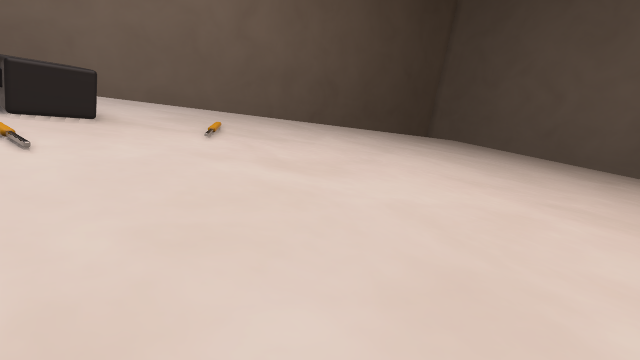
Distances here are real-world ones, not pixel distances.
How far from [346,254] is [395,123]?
4270mm

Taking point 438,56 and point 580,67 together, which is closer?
point 580,67

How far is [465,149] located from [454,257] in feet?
7.55

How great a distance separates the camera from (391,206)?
24.04 inches

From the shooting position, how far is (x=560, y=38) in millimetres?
3576

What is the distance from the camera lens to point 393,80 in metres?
4.25

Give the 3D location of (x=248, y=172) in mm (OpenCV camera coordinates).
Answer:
(-140, -15, 684)

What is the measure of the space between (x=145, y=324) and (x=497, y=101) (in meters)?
4.57

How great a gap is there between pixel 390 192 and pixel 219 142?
0.52 m

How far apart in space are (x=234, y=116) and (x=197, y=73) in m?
1.22

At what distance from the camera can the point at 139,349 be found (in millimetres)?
202

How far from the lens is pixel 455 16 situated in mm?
4539

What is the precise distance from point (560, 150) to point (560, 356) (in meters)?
4.05

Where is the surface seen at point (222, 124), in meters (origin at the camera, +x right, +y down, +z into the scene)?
(-0.410, -0.233, 1.463)

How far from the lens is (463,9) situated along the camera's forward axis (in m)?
4.45

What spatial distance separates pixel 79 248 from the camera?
0.985ft

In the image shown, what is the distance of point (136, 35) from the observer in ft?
8.59

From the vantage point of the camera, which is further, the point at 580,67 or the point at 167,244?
the point at 580,67

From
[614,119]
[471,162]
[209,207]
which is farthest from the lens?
[614,119]

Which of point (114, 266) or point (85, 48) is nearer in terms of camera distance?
point (114, 266)

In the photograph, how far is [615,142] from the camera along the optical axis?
10.551ft

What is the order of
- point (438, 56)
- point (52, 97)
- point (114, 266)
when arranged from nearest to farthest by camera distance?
point (114, 266)
point (52, 97)
point (438, 56)

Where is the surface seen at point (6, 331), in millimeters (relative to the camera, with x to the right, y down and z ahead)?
(-179, 86, 199)
